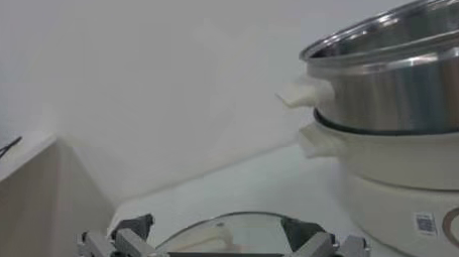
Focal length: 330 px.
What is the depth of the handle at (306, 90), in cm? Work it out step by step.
Real size ≈ 5.9 cm
Edge pixels: (279, 92), (333, 89)
Size in pixels = √((333 - 279)² + (92 - 89)²) = 54 px
Depth = focal length × real size / size in pixels = 330 × 5.9 / 54 = 36.1 cm
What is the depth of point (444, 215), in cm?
29.0
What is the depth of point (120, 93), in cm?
68.8
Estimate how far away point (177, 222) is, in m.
0.588
